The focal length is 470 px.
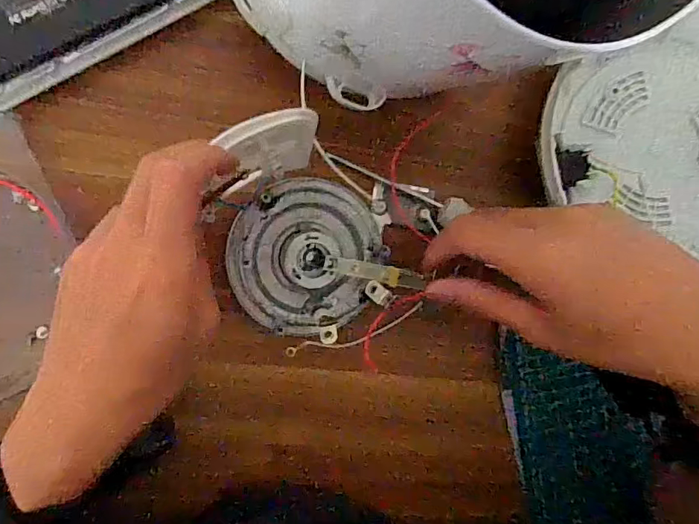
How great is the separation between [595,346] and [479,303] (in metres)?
0.06

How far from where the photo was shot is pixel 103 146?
0.31m

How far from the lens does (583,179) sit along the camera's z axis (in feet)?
1.16

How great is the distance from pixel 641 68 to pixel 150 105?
0.37 m

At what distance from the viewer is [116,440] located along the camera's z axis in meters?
0.22

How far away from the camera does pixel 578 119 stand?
0.37 m

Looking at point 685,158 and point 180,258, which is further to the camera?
point 685,158

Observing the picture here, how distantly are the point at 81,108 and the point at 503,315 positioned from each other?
0.982 ft

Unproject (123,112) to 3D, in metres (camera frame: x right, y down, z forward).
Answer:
(-0.158, -0.105, 0.316)

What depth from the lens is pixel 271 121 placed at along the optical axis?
0.25 m

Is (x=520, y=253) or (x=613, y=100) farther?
(x=613, y=100)

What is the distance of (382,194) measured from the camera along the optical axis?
13.84 inches

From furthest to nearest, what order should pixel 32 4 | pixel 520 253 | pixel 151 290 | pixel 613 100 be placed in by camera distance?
pixel 613 100 > pixel 32 4 > pixel 520 253 > pixel 151 290

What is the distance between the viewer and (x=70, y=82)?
0.30m

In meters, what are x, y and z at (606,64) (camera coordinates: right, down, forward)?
(0.193, -0.150, 0.371)

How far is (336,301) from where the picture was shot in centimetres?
33.6

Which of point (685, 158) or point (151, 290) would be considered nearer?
point (151, 290)

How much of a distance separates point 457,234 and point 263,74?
18.6cm

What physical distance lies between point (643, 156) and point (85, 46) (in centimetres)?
41.7

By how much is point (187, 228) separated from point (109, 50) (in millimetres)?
184

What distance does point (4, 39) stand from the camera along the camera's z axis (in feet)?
0.94

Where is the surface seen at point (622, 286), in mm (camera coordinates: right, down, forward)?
(134, 12, 243)

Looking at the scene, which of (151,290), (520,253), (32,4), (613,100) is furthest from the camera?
(613,100)
